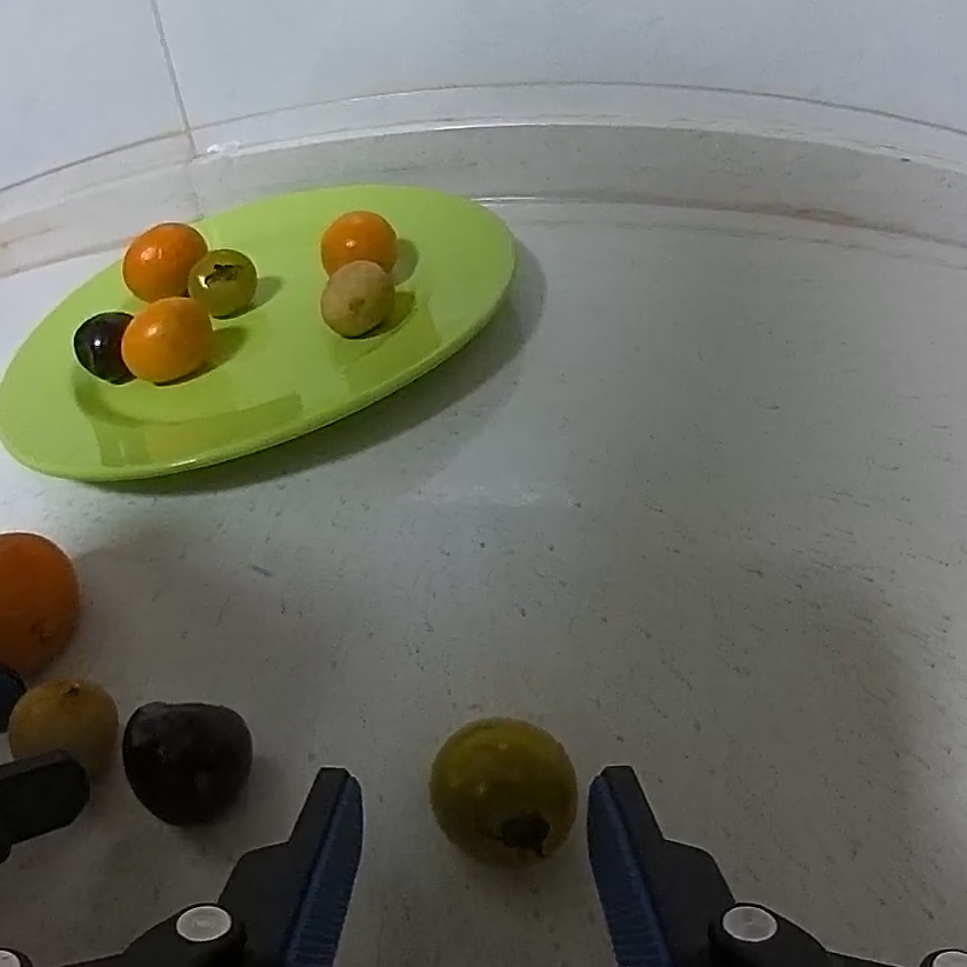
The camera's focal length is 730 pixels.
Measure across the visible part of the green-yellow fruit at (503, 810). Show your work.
Real span ≈ 2.7 cm
Endpoints: (503, 718), (503, 867)
Span in pixels = 867 - 718 = 149 px
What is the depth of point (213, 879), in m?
0.137
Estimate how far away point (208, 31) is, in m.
0.281
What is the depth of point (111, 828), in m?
0.145
